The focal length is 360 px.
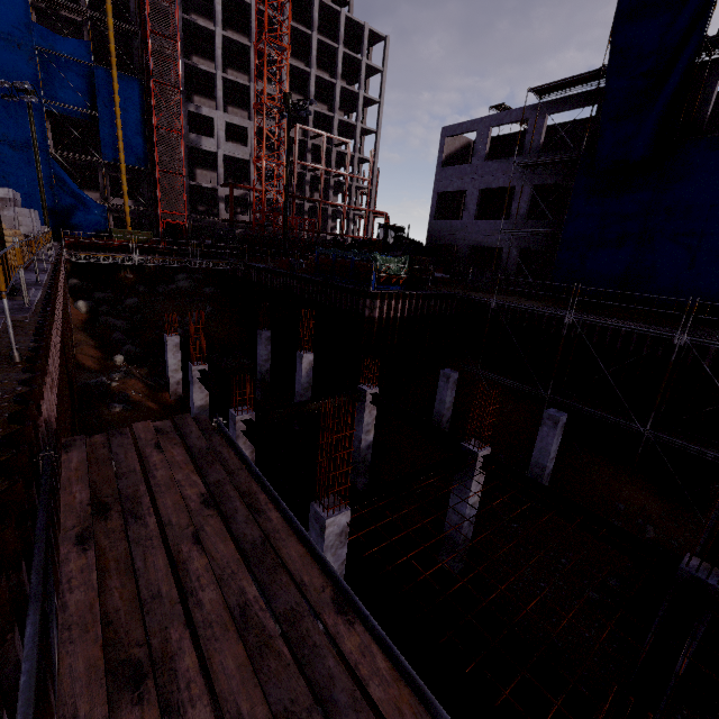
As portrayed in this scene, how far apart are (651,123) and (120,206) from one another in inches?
1786

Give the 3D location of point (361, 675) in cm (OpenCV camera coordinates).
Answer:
(1, 155, 177)

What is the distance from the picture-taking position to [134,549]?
2320 millimetres

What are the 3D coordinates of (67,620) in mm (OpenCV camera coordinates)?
(-1515, 1357, 1868)

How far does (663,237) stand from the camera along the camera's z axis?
56.5ft

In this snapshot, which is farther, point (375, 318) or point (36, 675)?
point (375, 318)

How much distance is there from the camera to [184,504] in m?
2.73

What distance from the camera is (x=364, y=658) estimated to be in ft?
6.04

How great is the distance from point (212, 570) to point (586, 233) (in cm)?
2347

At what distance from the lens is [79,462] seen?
10.2 feet

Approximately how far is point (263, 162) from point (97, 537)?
40388 millimetres

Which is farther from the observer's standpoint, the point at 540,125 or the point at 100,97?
the point at 100,97

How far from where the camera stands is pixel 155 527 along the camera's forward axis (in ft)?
8.24

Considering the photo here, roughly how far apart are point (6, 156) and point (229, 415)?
39243mm

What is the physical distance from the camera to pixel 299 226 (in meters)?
56.1

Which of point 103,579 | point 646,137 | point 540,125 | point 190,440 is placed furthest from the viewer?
point 540,125

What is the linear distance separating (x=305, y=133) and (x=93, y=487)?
2385 inches

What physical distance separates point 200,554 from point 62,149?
5220cm

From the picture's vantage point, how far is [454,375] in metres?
16.9

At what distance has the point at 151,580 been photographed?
6.99ft

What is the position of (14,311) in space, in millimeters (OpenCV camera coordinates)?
(-6888, -952, 7168)

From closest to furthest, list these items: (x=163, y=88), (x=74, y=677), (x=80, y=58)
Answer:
(x=74, y=677)
(x=80, y=58)
(x=163, y=88)

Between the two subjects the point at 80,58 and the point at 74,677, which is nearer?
the point at 74,677
